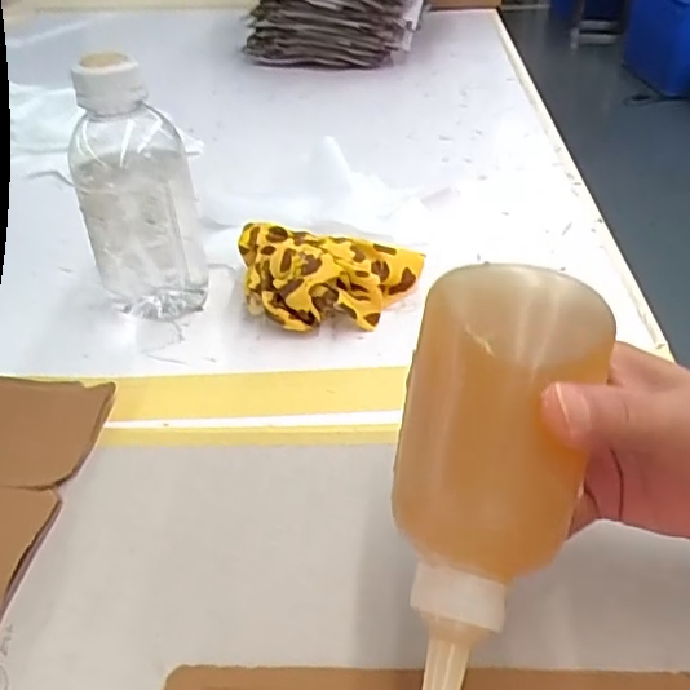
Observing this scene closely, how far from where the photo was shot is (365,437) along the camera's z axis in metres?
0.375

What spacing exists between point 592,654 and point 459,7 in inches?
46.32

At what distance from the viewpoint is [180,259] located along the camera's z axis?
17.95 inches

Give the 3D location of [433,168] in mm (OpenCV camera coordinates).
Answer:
(79, -158, 650)

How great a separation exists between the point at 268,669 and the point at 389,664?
1.79 inches

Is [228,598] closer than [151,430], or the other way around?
[228,598]

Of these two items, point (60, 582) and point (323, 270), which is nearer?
point (60, 582)

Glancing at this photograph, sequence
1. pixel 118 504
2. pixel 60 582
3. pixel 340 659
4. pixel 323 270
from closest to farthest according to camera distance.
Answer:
pixel 340 659 < pixel 60 582 < pixel 118 504 < pixel 323 270

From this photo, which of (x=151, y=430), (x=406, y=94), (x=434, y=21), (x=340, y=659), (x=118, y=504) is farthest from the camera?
(x=434, y=21)

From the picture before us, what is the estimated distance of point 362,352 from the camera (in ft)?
1.438

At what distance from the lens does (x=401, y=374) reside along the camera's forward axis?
0.420m

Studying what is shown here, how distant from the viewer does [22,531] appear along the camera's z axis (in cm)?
33.1

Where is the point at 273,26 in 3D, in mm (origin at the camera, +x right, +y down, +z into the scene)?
(-96, -425, 966)

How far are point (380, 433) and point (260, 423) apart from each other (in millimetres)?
65

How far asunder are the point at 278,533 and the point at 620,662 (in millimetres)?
147

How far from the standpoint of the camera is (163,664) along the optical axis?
0.277 m

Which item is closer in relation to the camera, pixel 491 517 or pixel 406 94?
pixel 491 517

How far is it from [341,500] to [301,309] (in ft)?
0.487

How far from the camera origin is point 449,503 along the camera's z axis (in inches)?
8.94

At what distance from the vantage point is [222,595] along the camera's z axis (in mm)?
300

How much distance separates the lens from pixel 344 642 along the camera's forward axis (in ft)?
0.914

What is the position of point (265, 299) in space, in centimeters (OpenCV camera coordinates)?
(-5.0, -2.9, 45.4)

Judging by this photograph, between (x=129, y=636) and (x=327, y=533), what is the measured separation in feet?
0.296
